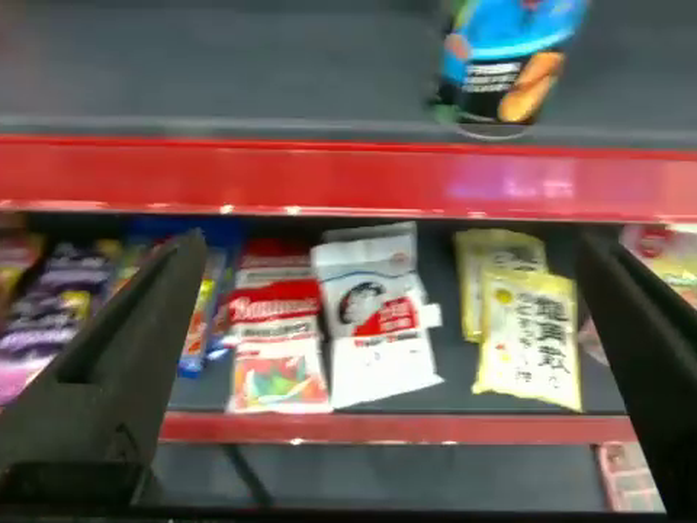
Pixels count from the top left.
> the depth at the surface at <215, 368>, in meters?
The depth is 0.610 m.
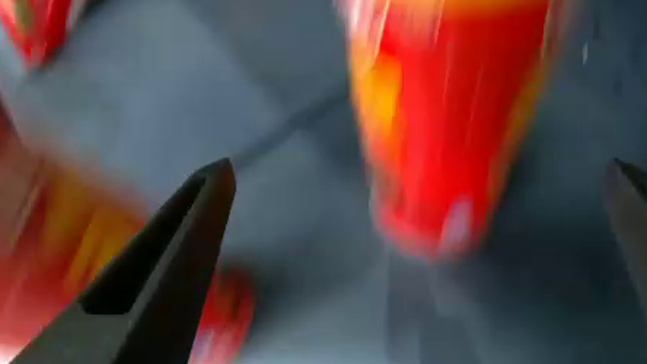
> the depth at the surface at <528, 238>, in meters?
The depth is 0.235 m.
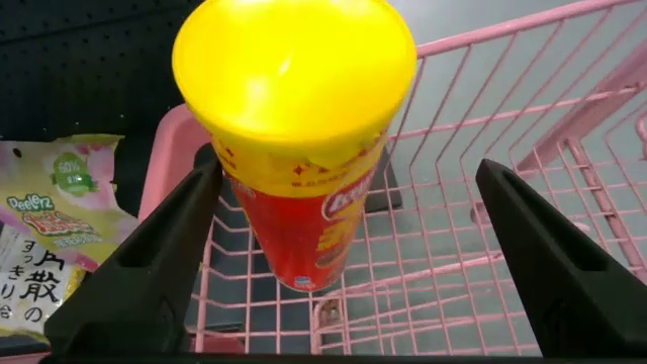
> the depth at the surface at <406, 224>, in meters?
The depth is 0.897 m.
